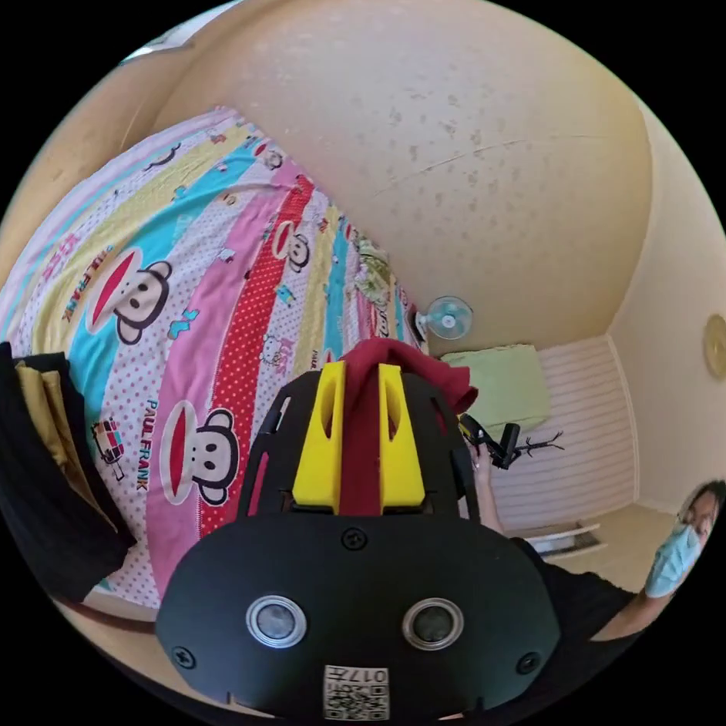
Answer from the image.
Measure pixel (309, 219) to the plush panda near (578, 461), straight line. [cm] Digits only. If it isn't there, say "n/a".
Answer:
n/a
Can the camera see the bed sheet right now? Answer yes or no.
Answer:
Yes.
